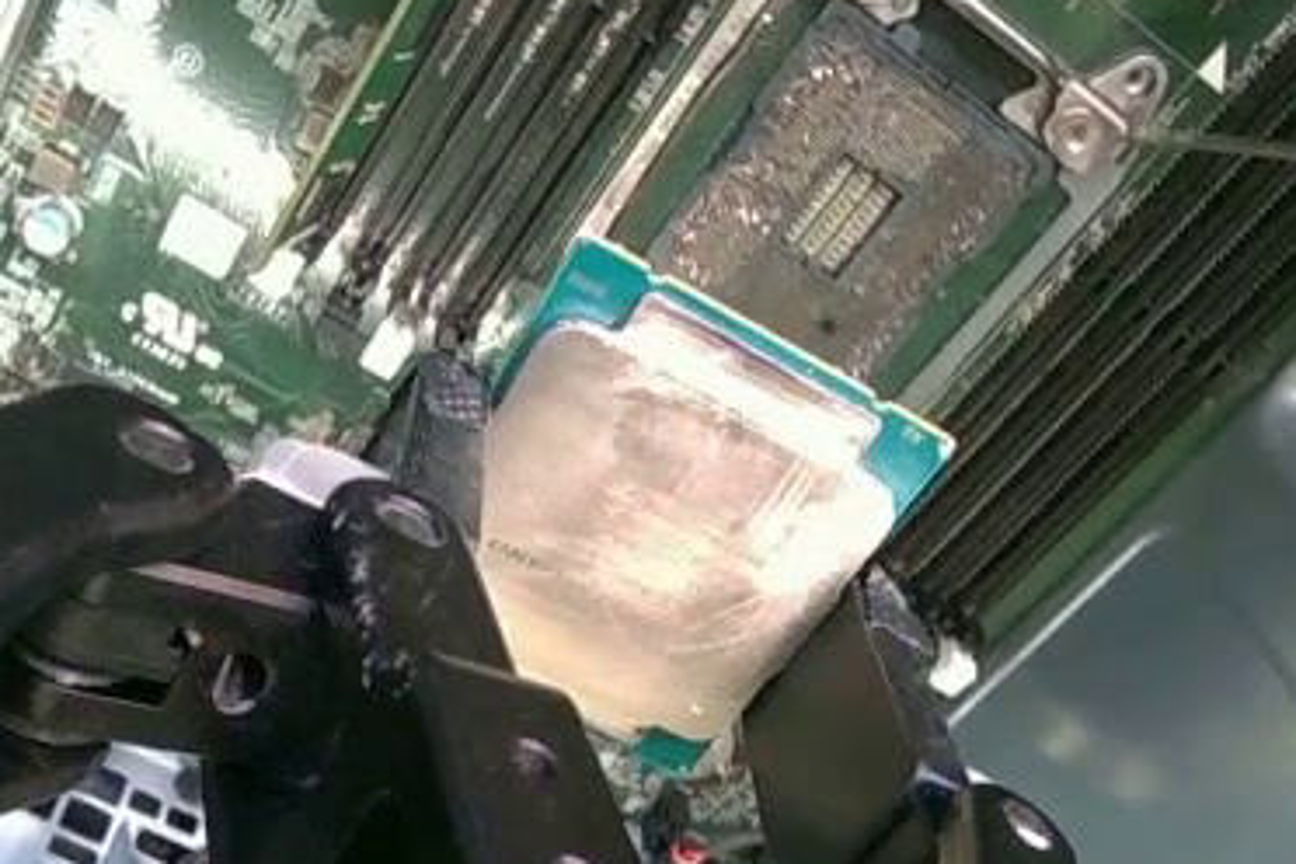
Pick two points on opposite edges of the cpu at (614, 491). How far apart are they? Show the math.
Actual span ~ 4.1 cm
Edge pixels: (490, 419), (824, 614)
Span in pixels = sqrt((824 - 490)**2 + (614 - 419)**2) = 387 px
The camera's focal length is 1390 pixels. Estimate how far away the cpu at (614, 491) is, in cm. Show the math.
Distance from the camera = focal length * actual span / span in pixels = 1390 * 4.1 / 387 = 14.7 cm
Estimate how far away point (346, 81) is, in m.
0.24
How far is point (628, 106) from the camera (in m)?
0.24
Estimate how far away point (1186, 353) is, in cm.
26.2
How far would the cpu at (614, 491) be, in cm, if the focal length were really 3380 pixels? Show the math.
Distance from the camera = focal length * actual span / span in pixels = 3380 * 4.1 / 387 = 35.8 cm
